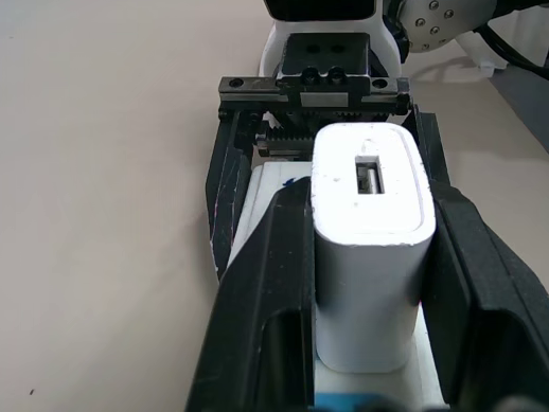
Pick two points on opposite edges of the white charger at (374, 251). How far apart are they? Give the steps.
Actual size ~ 5.7 cm
Opposite edges: (370, 123), (379, 373)
Size in the image = sqrt((379 - 370)**2 + (373 - 123)**2) = 250 px
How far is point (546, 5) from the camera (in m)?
0.253
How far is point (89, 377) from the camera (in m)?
0.141
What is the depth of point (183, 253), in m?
0.180
